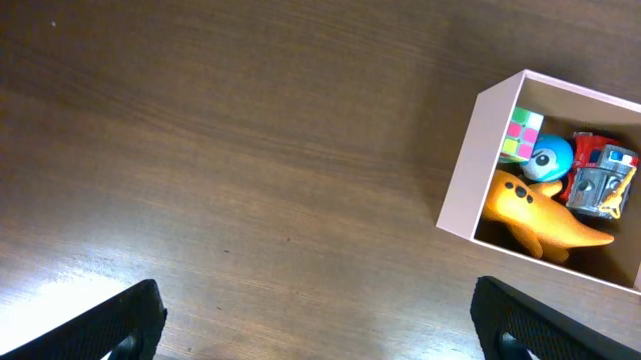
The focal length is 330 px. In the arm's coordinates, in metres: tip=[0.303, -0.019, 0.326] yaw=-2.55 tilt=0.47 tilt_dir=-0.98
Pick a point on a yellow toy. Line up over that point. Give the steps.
Yellow toy: pixel (548, 231)
Spot straight below the gripper: (320, 210)
Offset right in the picture ≈ 0.260 m
Offset up in the picture ≈ -0.015 m
Picture right, in the arm's axes = (cos(yaw), sin(yaw)) = (cos(-2.55), sin(-2.55)) = (-0.830, -0.558)
Picture up, in the arm's axes = (-sin(yaw), cos(yaw)) = (0.558, -0.830)
Move = offset right × picture right + offset up × picture up = 0.260 × (-0.830, -0.558) + (-0.015) × (0.558, -0.830) = (-0.224, -0.133) m
Target = tip + move = (0.303, -0.019) + (-0.224, -0.133) = (0.079, -0.152) m
Distance to move = √((-0.224)² + (-0.133)²) = 0.261 m
Lined up before moving (within 0.02 m)? 0.261 ≥ 0.02, so no
